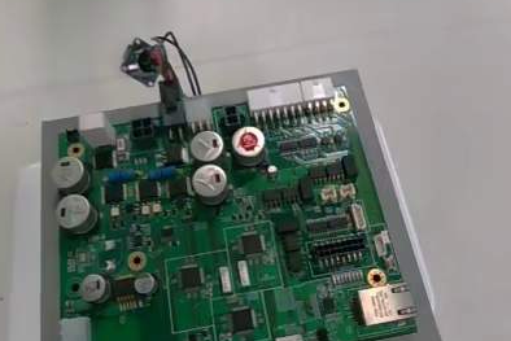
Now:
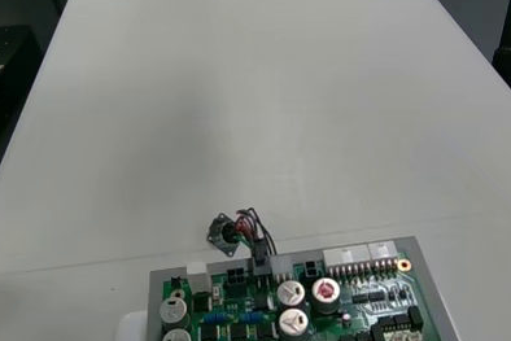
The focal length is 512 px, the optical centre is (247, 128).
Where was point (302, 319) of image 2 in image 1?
[220, 177]
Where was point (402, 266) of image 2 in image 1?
[339, 106]
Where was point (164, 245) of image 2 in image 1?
[77, 74]
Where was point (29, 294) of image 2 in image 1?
out of view
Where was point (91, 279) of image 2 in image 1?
out of view
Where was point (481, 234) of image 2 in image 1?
[430, 50]
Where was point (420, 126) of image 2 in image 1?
out of view
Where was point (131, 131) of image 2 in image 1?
out of view
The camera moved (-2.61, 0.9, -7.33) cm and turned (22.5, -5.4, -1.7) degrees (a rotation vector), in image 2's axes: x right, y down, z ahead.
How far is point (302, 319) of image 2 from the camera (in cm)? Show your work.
Same point in image 1: (220, 177)
Lens distortion: small
With the camera's turn undone = (220, 177) rotated by (-22.5, 5.4, 1.7) degrees = (264, 400)
Disparity in y = 400 − 319 = 81 px
Pixels from centre = 400 − 128 = 272 px
Depth = (focal length × move down − pixels from centre × move ahead) / disparity = (512 × 0.9 − 272 × (-7.33)) / 81 = (460.8 − (-1993.76)) / 81 = 2454.56 / 81 = 30.3 cm
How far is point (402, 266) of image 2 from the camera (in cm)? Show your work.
Same point in image 1: (339, 106)
Lens distortion: small
With the camera's turn undone = (339, 106) rotated by (-22.5, 5.4, 1.7) degrees = (396, 321)
Disparity in y = 321 − 266 = 55 px
Pixels from centre = 321 − 128 = 193 px
Depth = (focal length × move down − pixels from centre × move ahead) / disparity = (512 × 0.9 − 193 × (-7.33)) / 55 = (460.8 − (-1414.69)) / 55 = 1875.49 / 55 = 34.1 cm
